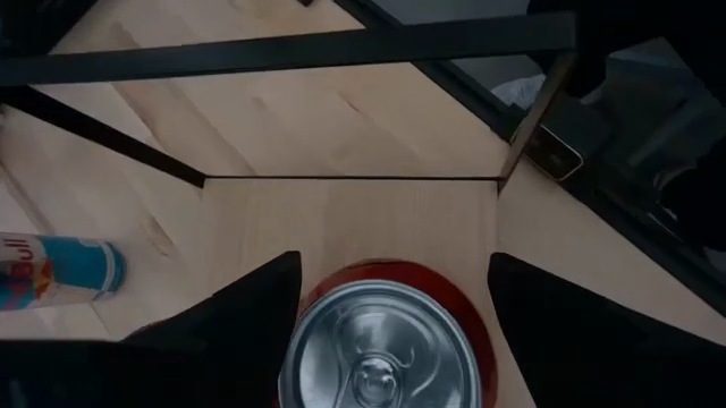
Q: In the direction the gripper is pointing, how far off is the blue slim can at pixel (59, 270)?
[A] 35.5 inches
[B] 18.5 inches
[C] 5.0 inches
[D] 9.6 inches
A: [C]
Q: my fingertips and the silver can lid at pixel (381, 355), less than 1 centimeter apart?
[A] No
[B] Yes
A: [A]
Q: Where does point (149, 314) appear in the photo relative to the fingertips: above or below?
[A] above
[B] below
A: [B]
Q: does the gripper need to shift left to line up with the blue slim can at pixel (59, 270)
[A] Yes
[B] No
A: [A]
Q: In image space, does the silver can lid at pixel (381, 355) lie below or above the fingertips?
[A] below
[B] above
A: [A]
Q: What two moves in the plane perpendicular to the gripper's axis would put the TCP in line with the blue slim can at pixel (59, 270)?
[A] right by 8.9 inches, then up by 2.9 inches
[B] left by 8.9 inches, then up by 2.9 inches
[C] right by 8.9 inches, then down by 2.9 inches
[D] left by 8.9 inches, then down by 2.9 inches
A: [D]
